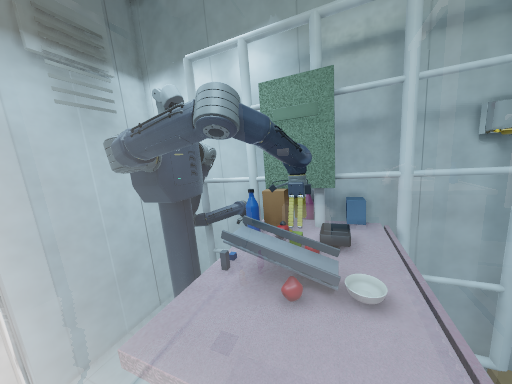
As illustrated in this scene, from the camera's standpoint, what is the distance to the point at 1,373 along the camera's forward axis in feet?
3.03

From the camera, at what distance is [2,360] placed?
0.93 metres
